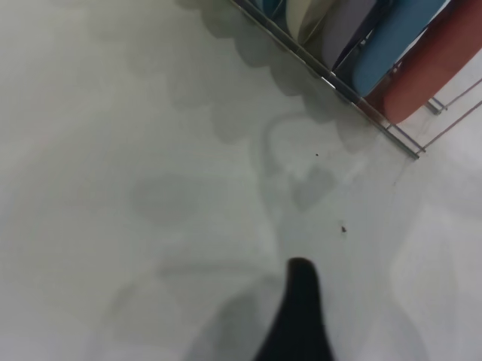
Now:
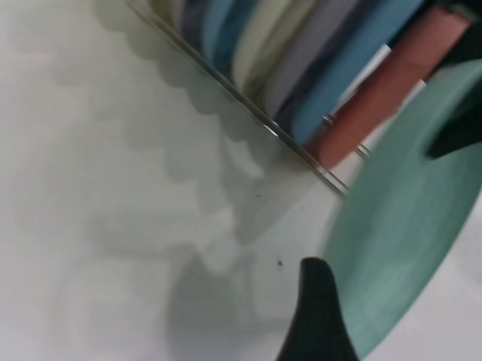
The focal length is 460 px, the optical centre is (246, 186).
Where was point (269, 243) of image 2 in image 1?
[330, 208]
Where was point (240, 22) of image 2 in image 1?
out of view
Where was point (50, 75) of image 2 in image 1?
[88, 29]
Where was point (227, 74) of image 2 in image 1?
[280, 21]
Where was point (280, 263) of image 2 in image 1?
[343, 229]
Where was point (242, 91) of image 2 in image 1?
[295, 39]
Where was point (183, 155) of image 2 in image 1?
[233, 113]
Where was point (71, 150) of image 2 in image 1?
[114, 111]
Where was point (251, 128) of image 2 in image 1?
[307, 81]
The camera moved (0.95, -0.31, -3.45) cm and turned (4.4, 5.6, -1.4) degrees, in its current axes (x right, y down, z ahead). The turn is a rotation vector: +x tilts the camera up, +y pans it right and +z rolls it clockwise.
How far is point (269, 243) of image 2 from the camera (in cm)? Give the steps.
In image 1: (330, 208)
Lens distortion: small
With the camera's turn undone = (330, 208) rotated by (-4.4, -5.6, 1.4) degrees = (284, 245)
Shift in x = 284 - 269 = 15 px
Pixels from centre = 284 - 246 = 38 px
Depth = (focal length · move right - pixels from centre · move ahead) / shift = (460 · 0.95 - 38 · (-3.45)) / 15 = (437 - (-131.1)) / 15 = 568.1 / 15 = 37.9 cm
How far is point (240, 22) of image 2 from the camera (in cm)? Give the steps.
In image 1: out of view, so can't triangulate
Depth ≈ 38.9 cm
